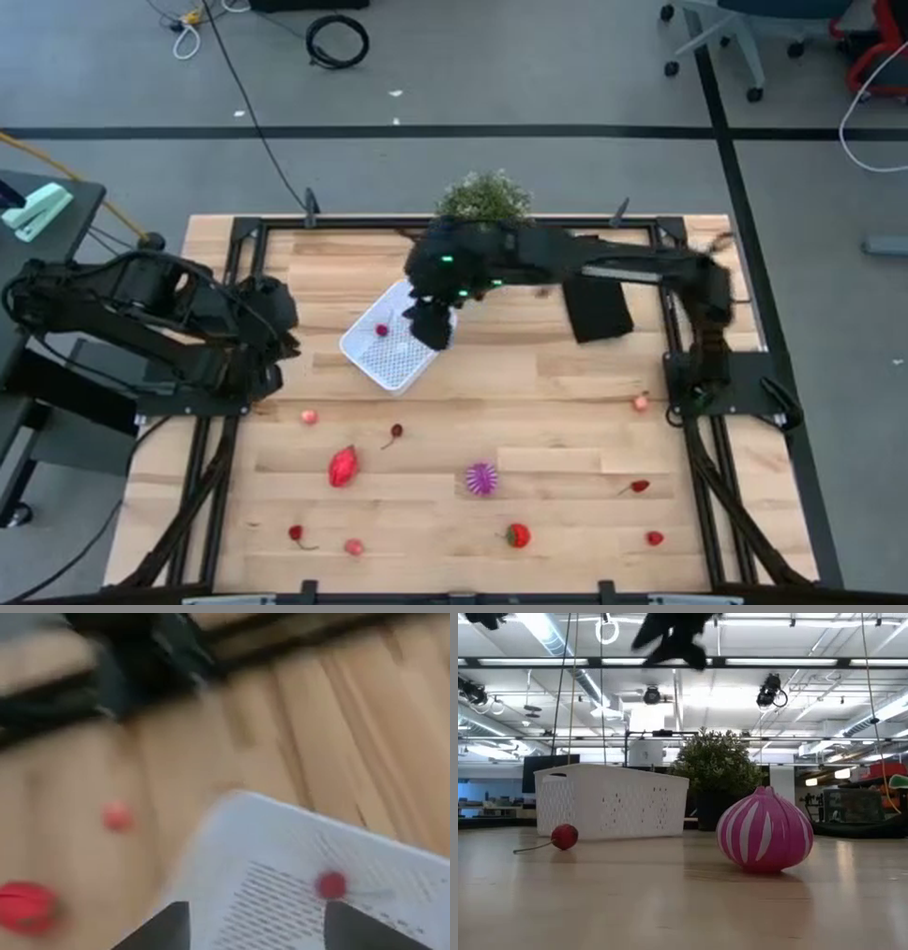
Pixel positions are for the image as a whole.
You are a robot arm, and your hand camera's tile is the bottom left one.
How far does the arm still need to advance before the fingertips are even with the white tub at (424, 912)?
Roughly 7.7 in ahead of the tips.

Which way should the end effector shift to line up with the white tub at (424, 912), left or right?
I'm going with right.

